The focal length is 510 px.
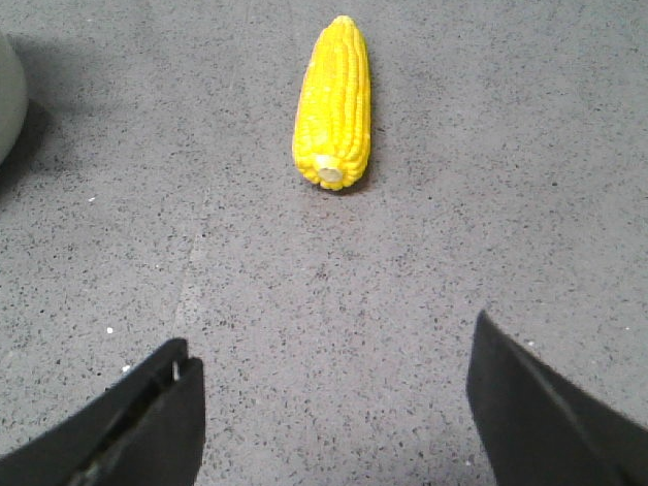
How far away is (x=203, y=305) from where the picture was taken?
303 millimetres

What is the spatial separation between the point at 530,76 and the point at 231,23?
10.80 inches

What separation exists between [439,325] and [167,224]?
0.187 meters

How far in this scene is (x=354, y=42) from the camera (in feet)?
1.274

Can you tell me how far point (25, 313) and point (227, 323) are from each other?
0.403ft

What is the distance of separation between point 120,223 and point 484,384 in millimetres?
295

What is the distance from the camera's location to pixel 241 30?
473mm

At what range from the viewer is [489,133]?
37.5 cm

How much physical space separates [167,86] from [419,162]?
22.4cm

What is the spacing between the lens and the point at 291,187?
0.355 m

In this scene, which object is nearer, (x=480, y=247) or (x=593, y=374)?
(x=593, y=374)

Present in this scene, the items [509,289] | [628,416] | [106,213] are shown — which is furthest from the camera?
[106,213]

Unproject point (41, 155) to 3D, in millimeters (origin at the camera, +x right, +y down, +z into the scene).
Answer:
(-214, -66, 386)

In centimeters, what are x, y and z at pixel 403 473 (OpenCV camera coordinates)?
(3.8, 10.9, 24.5)

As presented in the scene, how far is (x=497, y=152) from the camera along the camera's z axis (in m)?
0.364

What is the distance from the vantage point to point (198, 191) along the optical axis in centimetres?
35.6

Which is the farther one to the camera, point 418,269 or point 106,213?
point 106,213

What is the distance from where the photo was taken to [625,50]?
425 millimetres

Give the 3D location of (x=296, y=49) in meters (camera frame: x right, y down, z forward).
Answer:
(-0.024, -0.173, 0.452)

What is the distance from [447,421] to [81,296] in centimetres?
22.3

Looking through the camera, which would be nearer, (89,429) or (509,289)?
(89,429)

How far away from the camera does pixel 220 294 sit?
0.307 meters

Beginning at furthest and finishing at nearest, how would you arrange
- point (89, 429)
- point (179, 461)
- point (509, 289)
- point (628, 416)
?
point (509, 289)
point (628, 416)
point (179, 461)
point (89, 429)
